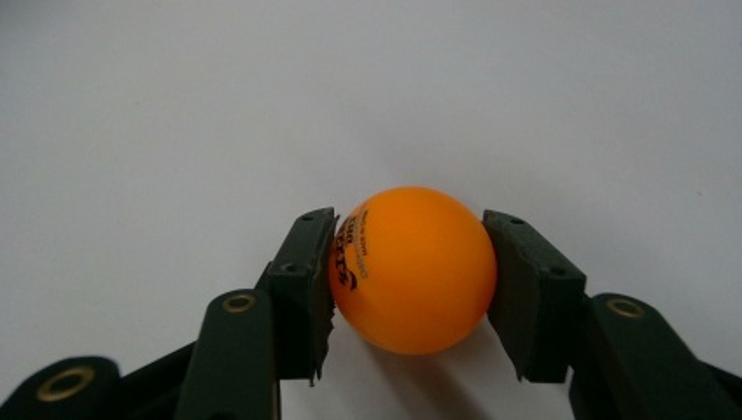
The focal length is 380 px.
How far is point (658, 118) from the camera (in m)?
0.146
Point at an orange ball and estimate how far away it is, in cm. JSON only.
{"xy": [413, 265], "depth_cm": 6.4}
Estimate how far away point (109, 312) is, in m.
0.126
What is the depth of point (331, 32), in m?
0.186
